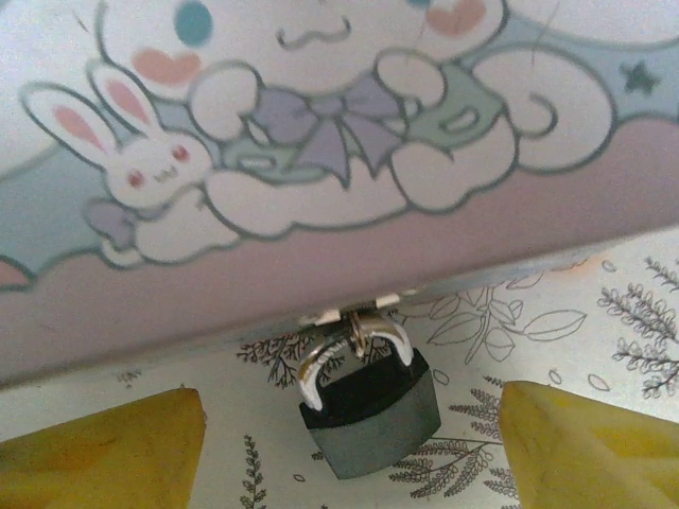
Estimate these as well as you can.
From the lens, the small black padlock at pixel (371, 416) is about 10.0 centimetres away.
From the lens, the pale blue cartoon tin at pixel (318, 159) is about 5.7 centimetres away.
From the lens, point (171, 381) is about 11.9 centimetres away.
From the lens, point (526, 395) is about 8.2 centimetres away.
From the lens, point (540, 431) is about 7.6 centimetres away.
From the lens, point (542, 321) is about 12.7 centimetres away.
